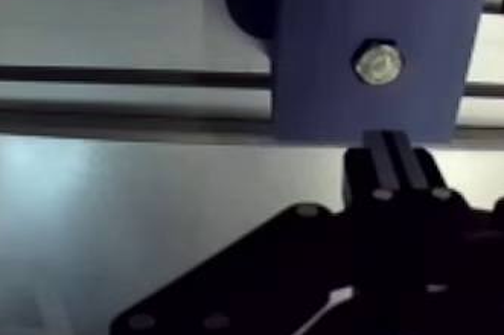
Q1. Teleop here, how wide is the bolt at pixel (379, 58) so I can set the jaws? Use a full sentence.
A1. The span of the bolt at pixel (379, 58) from edge to edge is 1.9 centimetres.

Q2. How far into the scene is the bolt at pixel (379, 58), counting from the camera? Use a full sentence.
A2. The bolt at pixel (379, 58) has a depth from the camera of 21.4 centimetres.

